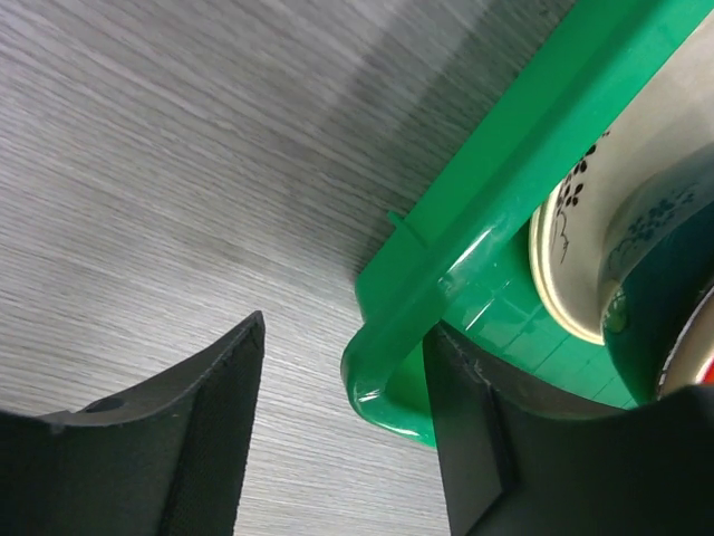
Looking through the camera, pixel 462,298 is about 7.7 in away.
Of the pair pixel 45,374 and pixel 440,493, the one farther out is pixel 440,493.
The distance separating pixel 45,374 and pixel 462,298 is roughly 6.8 in.
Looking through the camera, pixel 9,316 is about 6.1 in away.
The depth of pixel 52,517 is 1.9 in.
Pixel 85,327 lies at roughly 6.4 in from the camera.
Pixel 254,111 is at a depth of 5.6 in.
